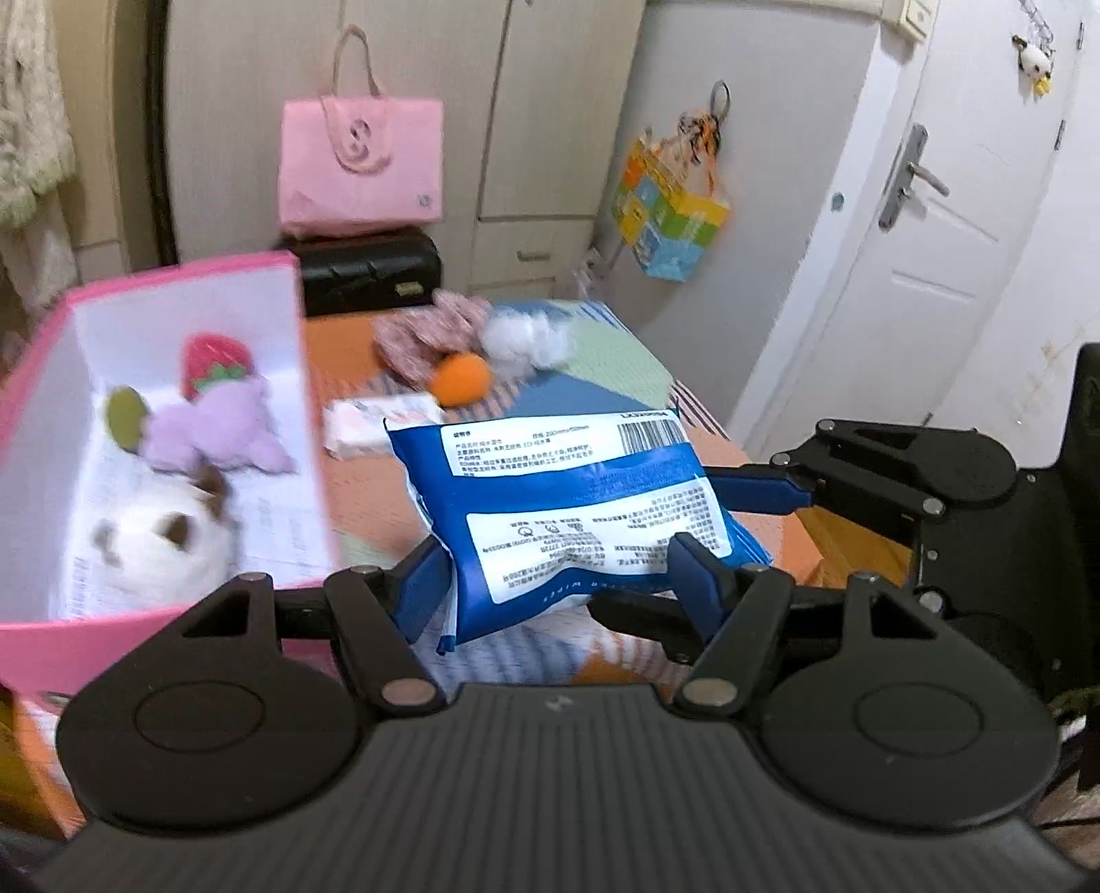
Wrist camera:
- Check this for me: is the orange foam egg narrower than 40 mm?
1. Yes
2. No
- 2
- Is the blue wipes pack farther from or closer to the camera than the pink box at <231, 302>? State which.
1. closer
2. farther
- 1
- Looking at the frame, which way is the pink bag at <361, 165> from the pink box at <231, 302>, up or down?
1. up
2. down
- 1
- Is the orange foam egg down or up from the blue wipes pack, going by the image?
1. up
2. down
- 1
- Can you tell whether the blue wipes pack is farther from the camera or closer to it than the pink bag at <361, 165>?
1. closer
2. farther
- 1
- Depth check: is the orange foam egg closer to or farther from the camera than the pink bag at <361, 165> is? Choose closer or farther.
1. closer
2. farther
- 1
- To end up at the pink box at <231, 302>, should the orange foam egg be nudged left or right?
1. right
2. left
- 2
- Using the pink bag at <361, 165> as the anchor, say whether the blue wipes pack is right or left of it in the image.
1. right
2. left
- 1
